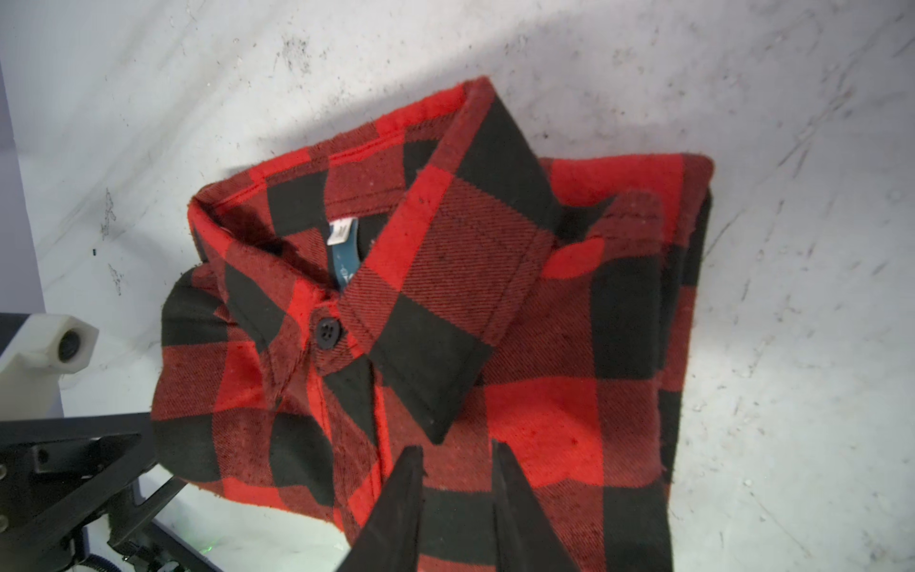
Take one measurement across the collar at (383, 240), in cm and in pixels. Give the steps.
True span ≈ 10.7 cm
Opposite edges: (340, 135), (456, 415)
Span in the image = √((456 - 340)² + (415 - 135)²) = 303 px
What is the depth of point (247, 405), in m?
0.172
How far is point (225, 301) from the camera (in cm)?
16.7
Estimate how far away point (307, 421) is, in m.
0.163
